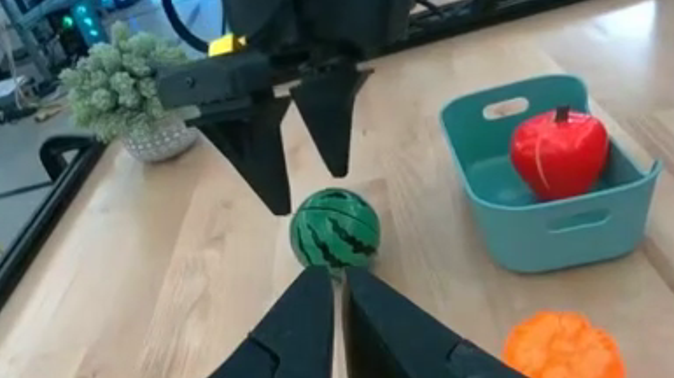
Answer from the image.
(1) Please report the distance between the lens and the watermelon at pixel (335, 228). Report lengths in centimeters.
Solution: 35.8 cm.
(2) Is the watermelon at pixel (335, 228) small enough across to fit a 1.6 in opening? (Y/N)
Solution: N.
